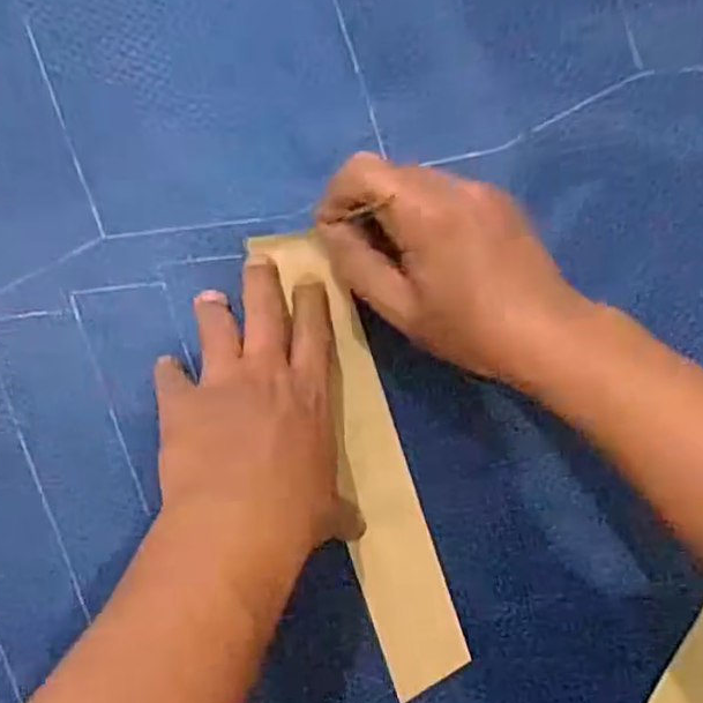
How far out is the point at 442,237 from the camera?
318 millimetres

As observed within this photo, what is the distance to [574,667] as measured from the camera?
0.420m

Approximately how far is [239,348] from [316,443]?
6.6 cm

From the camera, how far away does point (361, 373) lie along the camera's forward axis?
0.405 m

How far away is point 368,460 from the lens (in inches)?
15.85

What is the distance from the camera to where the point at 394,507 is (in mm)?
401

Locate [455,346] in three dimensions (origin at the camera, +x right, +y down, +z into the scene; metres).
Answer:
(0.049, -0.001, 0.337)

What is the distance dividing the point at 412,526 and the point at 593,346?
148 mm

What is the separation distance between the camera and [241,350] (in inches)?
13.87

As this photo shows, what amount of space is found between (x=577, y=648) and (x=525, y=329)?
22.1 cm

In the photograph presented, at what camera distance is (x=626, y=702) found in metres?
0.410

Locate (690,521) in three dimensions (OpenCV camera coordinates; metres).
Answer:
(0.142, 0.072, 0.297)

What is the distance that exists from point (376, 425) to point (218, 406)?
110 mm

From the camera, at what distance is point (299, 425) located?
0.320m

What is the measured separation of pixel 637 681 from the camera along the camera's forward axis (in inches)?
16.21

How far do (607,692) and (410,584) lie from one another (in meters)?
0.141

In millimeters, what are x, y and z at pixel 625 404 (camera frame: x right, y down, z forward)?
(117, 24, 309)
